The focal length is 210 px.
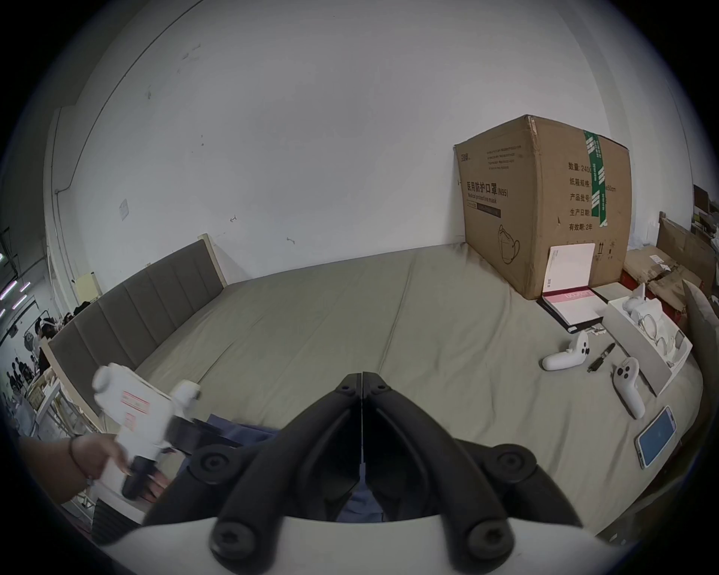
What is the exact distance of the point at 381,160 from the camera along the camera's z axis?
35.66 inches

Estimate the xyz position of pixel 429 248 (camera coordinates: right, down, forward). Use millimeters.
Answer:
(354, -197, 1022)

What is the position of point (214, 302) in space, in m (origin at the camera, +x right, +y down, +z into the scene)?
(-0.830, 0.085, 1.030)

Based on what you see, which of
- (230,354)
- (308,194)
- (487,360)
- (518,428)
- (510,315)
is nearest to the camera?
(518,428)

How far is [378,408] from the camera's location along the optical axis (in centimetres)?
7.7

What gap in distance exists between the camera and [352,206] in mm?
1024

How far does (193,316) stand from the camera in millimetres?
924

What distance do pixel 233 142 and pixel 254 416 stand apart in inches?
51.52

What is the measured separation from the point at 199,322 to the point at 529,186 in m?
1.355

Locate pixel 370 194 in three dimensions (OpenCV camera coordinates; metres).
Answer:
(0.055, -0.462, 0.990)

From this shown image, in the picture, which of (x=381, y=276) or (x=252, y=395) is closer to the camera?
(x=252, y=395)

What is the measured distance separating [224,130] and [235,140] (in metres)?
0.124

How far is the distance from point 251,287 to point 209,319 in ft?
1.050

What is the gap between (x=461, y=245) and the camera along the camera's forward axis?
0.984m

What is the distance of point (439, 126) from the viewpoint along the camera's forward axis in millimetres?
788

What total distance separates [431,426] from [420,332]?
451 mm

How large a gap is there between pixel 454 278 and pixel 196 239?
5.166ft

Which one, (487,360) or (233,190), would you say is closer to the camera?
(487,360)

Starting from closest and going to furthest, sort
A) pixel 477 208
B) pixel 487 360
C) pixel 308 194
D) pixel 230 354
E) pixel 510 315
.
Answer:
1. pixel 487 360
2. pixel 510 315
3. pixel 230 354
4. pixel 477 208
5. pixel 308 194

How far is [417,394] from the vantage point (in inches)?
13.50

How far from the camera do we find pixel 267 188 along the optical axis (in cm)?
100.7

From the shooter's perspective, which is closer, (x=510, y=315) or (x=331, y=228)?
(x=510, y=315)

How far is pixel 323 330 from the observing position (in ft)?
1.906
